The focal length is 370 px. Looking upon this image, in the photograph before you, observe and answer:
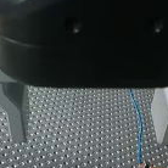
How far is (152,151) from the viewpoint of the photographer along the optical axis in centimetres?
70.7

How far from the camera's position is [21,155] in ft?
1.919

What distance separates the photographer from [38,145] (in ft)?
2.030

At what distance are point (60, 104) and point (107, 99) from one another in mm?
129

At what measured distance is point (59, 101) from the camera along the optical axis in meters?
0.766

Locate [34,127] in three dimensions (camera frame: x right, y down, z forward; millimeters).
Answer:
(-89, 78, 663)

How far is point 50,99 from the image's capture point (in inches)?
30.16

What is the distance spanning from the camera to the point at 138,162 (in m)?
0.662

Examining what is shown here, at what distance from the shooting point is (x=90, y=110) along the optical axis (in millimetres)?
774

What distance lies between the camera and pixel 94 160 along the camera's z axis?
0.628m

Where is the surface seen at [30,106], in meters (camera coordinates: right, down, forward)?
(-0.104, 0.044, 0.720)

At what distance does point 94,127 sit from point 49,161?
0.514 feet

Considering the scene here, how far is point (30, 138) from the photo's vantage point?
0.630 metres

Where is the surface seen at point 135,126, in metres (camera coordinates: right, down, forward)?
(0.108, 0.088, 0.771)
